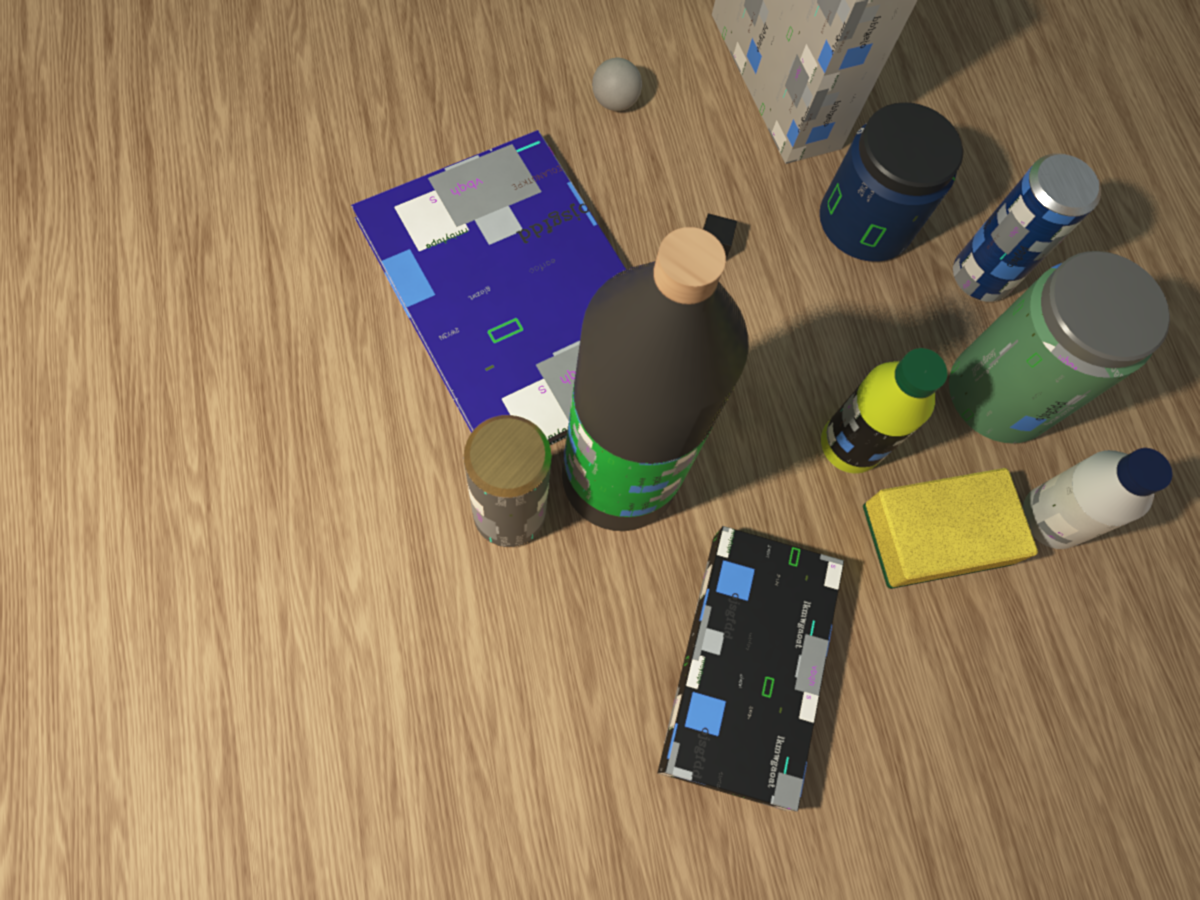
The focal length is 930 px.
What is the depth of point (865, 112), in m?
0.840
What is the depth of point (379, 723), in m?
0.631
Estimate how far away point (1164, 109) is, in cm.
87.1
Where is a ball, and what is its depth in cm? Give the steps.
Position in the image: (617, 84)
Edges: (592, 84), (641, 84)
Size in the image = 641 - 592 = 49 px
Real size ~ 4.1 cm
Depth = focal length * real size / size in the image = 930 * 4.1 / 49 = 77.8 cm
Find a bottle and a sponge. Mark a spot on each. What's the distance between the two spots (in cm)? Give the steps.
Bottle: pixel (1096, 496), depth ~ 63.7 cm
Sponge: pixel (948, 528), depth ~ 67.2 cm
Gap across the image ~ 9.2 cm
Depth gap = 67.2 - 63.7 = 3.5 cm
Total distance = sqrt(gap across the image**2 + depth gap**2) = sqrt(9.2**2 + 3.5**2) = 9.8 cm
